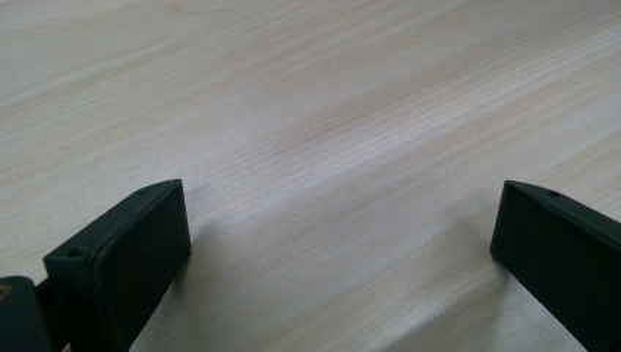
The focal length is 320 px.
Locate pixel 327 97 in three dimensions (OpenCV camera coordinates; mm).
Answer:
(6, -31, 124)

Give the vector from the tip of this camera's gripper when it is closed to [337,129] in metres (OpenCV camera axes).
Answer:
(0.000, -0.025, 0.004)

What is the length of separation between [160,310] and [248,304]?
25mm

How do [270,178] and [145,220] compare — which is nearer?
[145,220]

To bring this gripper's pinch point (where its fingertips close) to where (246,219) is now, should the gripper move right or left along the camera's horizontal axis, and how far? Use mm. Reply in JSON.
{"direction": "left", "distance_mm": 30}

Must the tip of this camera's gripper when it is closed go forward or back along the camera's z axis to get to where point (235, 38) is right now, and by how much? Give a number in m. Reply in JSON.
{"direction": "forward", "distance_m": 0.024}

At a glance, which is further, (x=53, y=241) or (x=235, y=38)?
(x=235, y=38)

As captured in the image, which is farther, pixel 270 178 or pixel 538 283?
pixel 270 178

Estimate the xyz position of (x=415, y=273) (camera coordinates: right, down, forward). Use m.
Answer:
(0.031, 0.029, 0.095)

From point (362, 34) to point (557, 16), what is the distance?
3.55 inches

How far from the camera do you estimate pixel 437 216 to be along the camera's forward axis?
0.103m

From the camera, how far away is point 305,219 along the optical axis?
0.103m

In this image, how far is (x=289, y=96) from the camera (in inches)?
4.89

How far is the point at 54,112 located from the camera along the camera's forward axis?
121 millimetres

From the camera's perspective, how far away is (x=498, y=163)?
0.111 m

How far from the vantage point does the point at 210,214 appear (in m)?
0.104

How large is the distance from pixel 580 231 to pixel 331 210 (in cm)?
6.3

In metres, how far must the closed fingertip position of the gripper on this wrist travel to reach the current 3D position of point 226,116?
0.052

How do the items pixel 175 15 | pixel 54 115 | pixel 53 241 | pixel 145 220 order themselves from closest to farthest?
pixel 145 220 → pixel 53 241 → pixel 54 115 → pixel 175 15

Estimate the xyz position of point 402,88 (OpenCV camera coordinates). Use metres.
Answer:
(0.036, -0.035, 0.126)

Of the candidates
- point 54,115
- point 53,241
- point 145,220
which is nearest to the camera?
point 145,220

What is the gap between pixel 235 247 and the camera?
99 millimetres

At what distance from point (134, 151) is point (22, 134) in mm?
44

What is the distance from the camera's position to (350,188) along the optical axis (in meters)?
0.108

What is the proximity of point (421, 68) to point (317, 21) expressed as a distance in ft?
0.167

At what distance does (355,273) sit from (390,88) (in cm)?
7.3

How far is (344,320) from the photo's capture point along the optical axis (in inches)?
3.54
